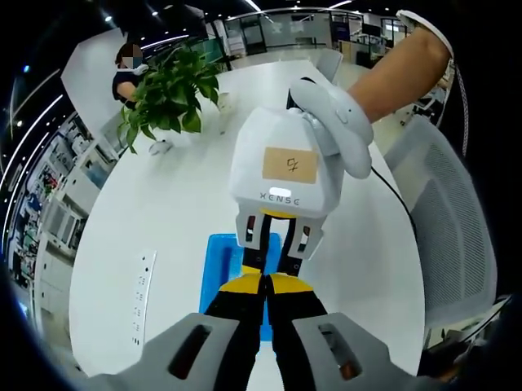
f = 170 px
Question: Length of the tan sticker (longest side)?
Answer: Roughly 26 mm

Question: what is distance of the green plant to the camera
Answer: Roughly 343 mm

